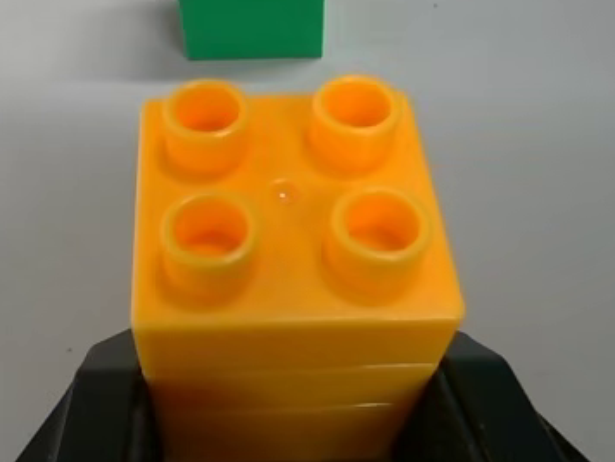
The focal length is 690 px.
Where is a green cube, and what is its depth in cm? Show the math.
Pixel: (232, 19)
Endpoints: (183, 20), (322, 16)
Size in the image = √((322 − 183)² + (20 − 16)²) = 139 px
Physical size ≈ 2.9 cm
Distance from the camera = focal length × physical size / size in the image = 690 × 2.9 / 139 = 14.4 cm
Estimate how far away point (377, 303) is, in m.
0.068
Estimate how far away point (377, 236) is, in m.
0.073
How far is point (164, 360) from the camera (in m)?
0.072
